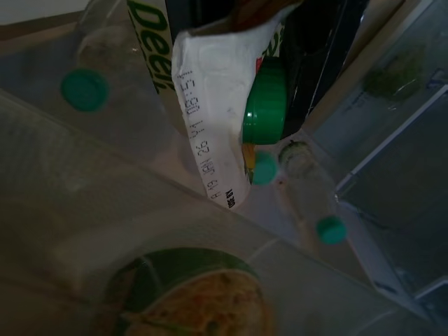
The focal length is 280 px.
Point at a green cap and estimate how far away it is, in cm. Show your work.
Pixel: (263, 122)
Endpoints: (260, 144), (273, 57)
Apparent span = sqrt((273 - 260)^2 + (144 - 57)^2) = 88 px
Real span ≈ 2.4 cm
Depth = focal length * real span / apparent span = 280 * 2.4 / 88 = 7.6 cm
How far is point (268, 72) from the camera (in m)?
0.07
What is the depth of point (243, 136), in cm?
7.8
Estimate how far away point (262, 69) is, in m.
0.07
